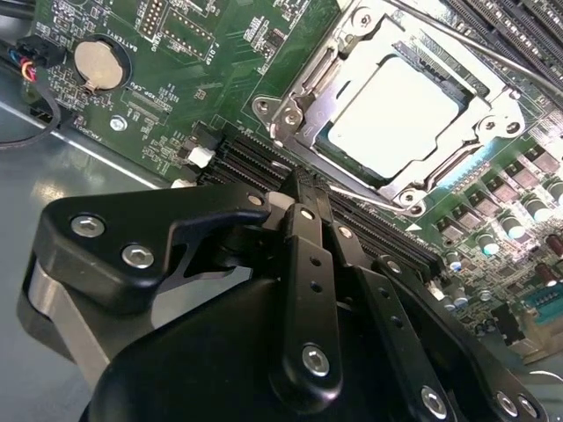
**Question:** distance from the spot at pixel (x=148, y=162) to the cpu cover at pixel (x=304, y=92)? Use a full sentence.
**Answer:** The real-world distance between the spot at pixel (x=148, y=162) and the cpu cover at pixel (x=304, y=92) is approximately 0.087m.

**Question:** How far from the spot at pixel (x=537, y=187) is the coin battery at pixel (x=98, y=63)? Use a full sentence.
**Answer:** The distance separating the coin battery at pixel (x=98, y=63) and the spot at pixel (x=537, y=187) is roughly 0.206m.

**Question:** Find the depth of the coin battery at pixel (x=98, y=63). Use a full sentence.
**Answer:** The distance between the lens and the coin battery at pixel (x=98, y=63) is 0.142m.

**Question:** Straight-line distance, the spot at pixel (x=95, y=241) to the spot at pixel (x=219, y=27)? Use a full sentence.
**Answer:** Going straight from the spot at pixel (x=95, y=241) to the spot at pixel (x=219, y=27) covers 0.104m.

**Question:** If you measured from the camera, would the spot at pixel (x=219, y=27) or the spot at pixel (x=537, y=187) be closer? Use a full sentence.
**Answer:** Of the spot at pixel (x=219, y=27) and the spot at pixel (x=537, y=187), the shallower in depth is the spot at pixel (x=219, y=27).

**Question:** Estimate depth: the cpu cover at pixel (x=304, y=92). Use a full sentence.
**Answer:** Seen from the camera, the cpu cover at pixel (x=304, y=92) lies at a depth of 0.143m.

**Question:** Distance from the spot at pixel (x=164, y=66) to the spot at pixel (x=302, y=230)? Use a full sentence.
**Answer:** The spot at pixel (x=302, y=230) and the spot at pixel (x=164, y=66) are 0.095m apart.

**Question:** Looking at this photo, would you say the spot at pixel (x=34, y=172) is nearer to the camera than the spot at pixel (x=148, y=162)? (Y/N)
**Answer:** Y

